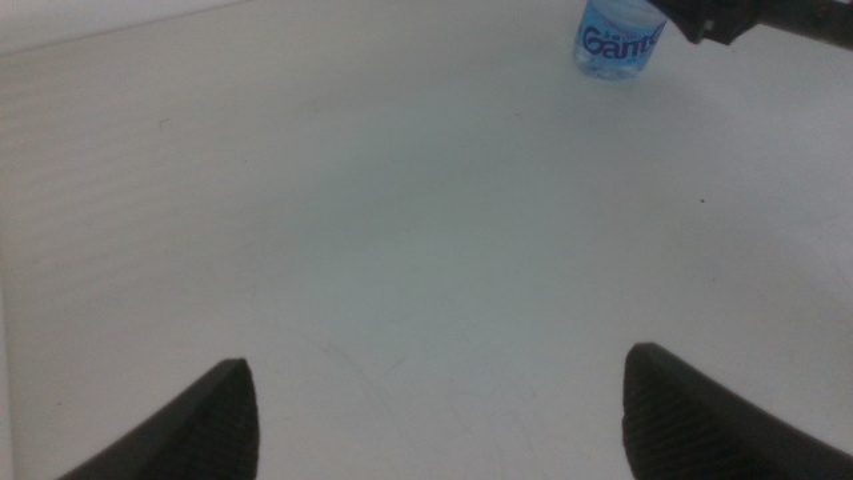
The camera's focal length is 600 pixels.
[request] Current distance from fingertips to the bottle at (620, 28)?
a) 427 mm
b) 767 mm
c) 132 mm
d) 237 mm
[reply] a)
